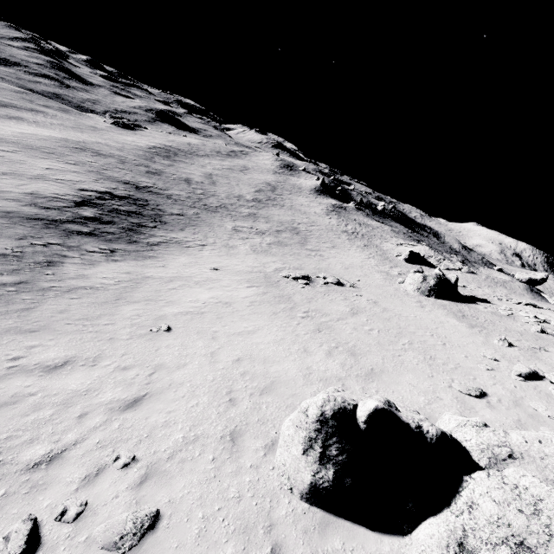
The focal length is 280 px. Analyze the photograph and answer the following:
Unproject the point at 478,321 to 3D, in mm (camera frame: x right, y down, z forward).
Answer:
(14611, 3236, 20109)

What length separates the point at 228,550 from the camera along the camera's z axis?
17.3 ft

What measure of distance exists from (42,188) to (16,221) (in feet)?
30.4

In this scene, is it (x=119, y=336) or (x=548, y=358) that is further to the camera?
(x=548, y=358)

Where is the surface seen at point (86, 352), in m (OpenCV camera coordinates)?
(-7.13, 2.83, 10.35)

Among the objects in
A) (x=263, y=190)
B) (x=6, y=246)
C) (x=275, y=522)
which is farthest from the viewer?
(x=263, y=190)

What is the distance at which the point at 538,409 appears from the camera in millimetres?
10117

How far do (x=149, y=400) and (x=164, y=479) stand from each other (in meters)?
2.79

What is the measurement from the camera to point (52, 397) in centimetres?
816

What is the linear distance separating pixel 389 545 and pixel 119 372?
9.04m

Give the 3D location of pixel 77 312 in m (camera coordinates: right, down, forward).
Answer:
(-9.16, 1.65, 12.72)

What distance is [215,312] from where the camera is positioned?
15734mm

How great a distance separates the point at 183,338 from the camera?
41.2ft

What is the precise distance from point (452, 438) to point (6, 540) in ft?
29.2

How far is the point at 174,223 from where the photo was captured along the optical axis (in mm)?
34344

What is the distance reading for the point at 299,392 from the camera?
9844 millimetres

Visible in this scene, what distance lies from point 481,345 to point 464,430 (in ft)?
37.7

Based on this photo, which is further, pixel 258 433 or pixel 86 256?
pixel 86 256

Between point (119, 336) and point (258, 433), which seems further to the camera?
point (119, 336)

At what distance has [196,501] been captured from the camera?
602 cm

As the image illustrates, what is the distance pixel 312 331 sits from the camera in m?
14.8

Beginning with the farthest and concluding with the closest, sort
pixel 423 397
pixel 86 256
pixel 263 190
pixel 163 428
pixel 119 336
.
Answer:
pixel 263 190
pixel 86 256
pixel 119 336
pixel 423 397
pixel 163 428

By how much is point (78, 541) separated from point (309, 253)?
36.0 meters
